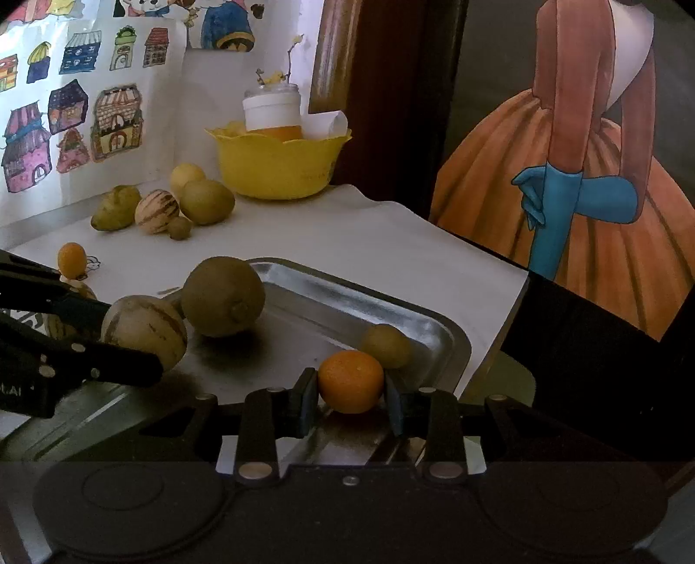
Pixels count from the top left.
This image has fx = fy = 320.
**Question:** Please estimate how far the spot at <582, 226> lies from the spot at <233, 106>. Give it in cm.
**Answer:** 64.8 cm

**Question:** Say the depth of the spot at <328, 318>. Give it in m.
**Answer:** 0.233 m

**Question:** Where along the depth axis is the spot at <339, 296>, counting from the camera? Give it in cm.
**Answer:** 24.5 cm

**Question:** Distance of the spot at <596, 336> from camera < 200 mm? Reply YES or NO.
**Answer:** NO

